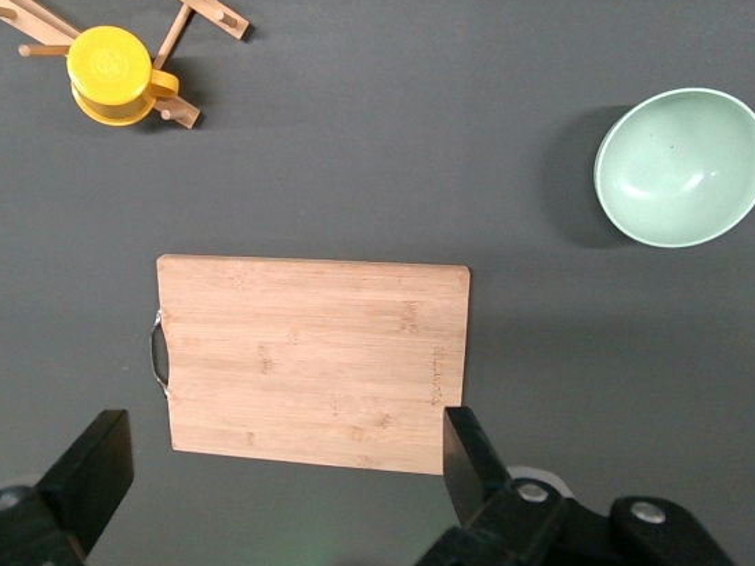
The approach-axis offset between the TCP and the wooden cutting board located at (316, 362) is 40.7 centimeters.
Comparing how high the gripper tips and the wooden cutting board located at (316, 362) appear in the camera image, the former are lower.
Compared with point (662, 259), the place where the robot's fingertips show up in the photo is lower.
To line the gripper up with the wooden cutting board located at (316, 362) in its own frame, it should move 0.3 centimeters to the right and 10.6 centimeters down.
